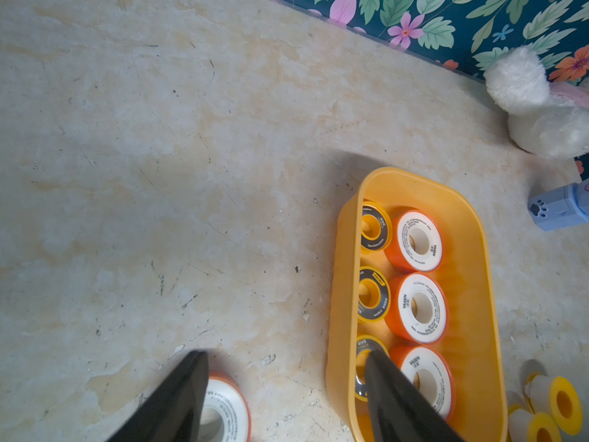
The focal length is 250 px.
Query: Would it be wrong to say the gripper is to the left of the sealing tape at pixel (413, 252) in the wrist camera image?
Result: No.
Query: After rotating the image a quarter turn to the right, would the yellow spool at pixel (551, 393) sit below or above the sealing tape at pixel (413, 252)?
Result: Below.
